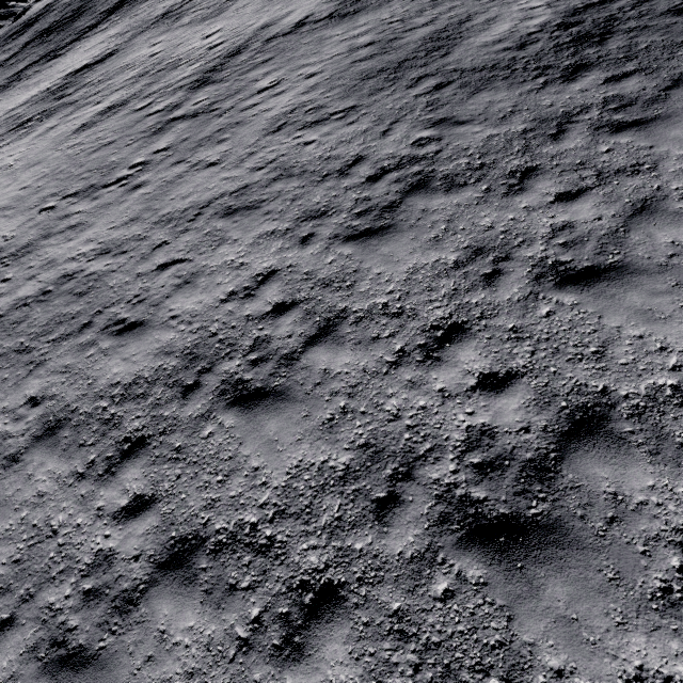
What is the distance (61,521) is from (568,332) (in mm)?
8580

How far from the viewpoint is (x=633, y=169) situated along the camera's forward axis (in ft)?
20.6

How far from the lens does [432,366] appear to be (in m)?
5.35

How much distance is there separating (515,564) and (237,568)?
3491 mm

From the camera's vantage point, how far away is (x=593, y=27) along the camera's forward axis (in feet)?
30.2

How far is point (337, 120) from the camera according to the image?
411 inches

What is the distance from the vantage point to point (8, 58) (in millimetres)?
49031

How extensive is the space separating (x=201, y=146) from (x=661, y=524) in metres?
15.3

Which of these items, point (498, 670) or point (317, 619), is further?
point (317, 619)

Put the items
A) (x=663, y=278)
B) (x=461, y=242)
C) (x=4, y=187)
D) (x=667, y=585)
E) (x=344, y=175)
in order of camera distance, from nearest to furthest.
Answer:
(x=667, y=585)
(x=663, y=278)
(x=461, y=242)
(x=344, y=175)
(x=4, y=187)

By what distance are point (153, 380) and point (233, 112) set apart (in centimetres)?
1173

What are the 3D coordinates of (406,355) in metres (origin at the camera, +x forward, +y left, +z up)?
(5.57, -1.05, -0.23)

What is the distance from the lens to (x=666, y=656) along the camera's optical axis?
10.6 feet

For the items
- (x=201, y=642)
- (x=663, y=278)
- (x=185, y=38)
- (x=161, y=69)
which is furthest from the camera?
(x=185, y=38)

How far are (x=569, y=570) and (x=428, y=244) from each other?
5.37 metres

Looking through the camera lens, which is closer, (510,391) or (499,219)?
(510,391)

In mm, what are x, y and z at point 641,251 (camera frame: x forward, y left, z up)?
(5398, -4749, 1426)

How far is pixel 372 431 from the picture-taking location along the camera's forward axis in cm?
505

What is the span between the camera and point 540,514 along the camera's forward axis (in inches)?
158

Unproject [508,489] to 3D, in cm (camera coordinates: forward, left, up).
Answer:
(423, -207, -183)

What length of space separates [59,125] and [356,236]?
2543 cm

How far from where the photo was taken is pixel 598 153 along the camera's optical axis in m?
6.73

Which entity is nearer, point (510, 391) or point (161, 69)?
point (510, 391)
